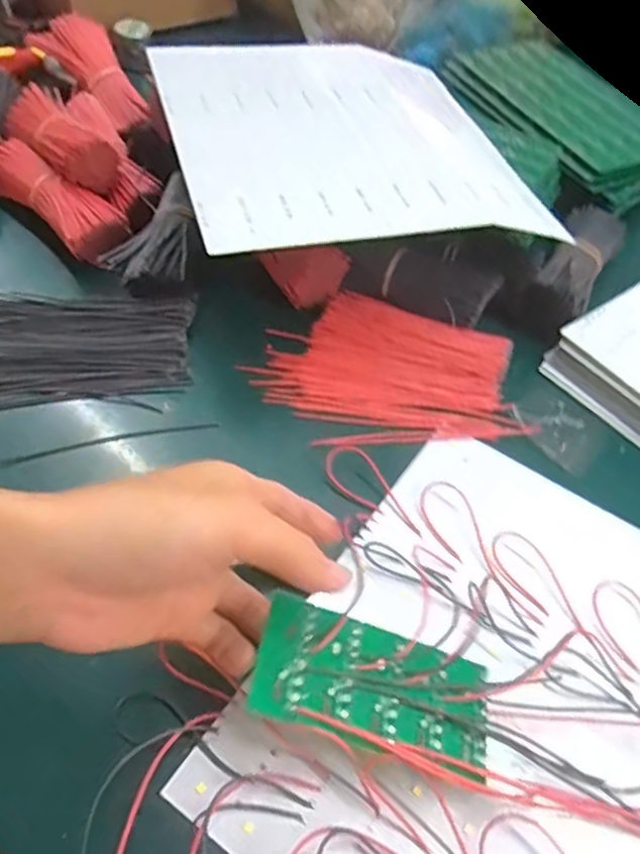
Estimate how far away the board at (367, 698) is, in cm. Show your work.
Edges: (257, 649), (486, 722)
Real size ~ 9.4 cm
Size in the image = sqrt((486 - 257)**2 + (722 - 649)**2) = 240 px
Focal length ~ 680 px
Distance = focal length * real size / size in the image = 680 * 9.4 / 240 = 26.6 cm
